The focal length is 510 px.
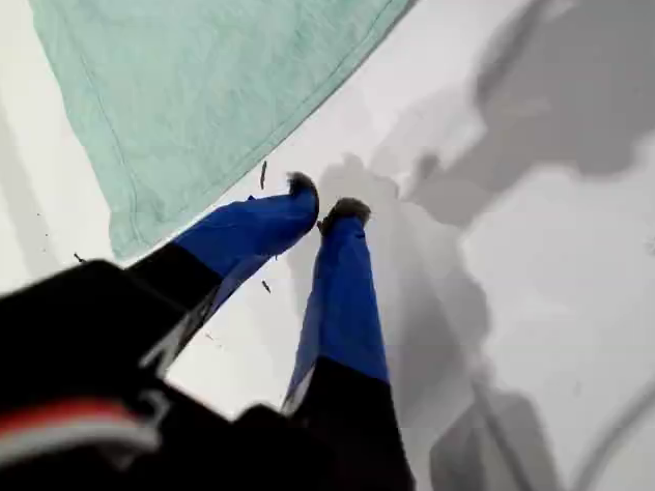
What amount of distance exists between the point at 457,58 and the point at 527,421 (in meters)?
0.123

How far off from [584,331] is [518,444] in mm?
46

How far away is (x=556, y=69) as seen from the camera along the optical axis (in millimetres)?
154

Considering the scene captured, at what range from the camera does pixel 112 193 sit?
27.4 centimetres

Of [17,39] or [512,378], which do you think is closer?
[512,378]

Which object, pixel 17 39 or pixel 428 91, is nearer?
pixel 428 91

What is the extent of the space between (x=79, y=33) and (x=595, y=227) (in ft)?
0.871

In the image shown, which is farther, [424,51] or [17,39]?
[17,39]

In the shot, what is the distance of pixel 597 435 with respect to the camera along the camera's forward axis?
16.1cm

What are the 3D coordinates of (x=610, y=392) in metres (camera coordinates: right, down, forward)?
(0.086, 0.045, 0.157)

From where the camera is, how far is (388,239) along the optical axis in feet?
0.625

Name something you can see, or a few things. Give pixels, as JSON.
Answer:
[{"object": "t-shirt", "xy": [203, 91]}]

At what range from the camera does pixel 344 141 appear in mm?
195

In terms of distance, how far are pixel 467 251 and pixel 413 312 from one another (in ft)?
0.103

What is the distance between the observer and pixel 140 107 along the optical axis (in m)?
0.253

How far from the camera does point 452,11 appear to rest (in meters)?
0.168

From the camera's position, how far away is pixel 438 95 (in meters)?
0.174

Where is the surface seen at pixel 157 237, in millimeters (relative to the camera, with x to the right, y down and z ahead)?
(-87, -4, 261)
